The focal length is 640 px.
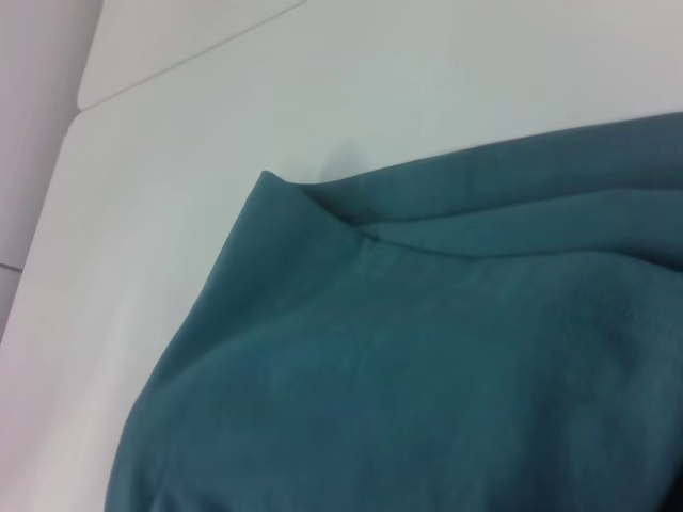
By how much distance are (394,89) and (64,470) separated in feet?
1.158

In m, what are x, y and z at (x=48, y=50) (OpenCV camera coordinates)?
(-0.320, -0.223, 0.699)

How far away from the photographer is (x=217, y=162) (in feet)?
1.443

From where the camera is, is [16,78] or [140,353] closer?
[140,353]

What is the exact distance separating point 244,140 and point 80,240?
9.00 inches

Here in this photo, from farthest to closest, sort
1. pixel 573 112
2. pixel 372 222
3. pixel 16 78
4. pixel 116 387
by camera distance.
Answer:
1. pixel 16 78
2. pixel 116 387
3. pixel 372 222
4. pixel 573 112

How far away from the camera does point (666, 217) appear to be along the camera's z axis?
197 millimetres

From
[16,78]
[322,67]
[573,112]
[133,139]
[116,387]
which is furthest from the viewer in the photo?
[16,78]

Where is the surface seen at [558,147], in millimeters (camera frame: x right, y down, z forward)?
(82, -43, 252)

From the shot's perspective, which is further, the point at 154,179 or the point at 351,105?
the point at 154,179

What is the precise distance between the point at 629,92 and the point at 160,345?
313mm

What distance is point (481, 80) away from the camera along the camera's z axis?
0.291 meters

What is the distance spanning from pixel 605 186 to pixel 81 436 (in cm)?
39.2

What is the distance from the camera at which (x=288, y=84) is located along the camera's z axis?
404mm

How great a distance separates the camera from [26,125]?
684 mm

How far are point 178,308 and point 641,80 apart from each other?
298 millimetres

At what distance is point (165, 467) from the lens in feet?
0.861

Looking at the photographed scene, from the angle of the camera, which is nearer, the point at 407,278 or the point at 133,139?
the point at 407,278

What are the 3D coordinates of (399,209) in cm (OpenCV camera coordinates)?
(2.4, -2.3, 30.3)

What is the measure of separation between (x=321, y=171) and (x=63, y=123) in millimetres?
470

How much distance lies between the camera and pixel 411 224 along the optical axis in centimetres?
29.1

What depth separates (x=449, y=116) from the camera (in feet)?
0.980

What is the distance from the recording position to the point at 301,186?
1.180ft
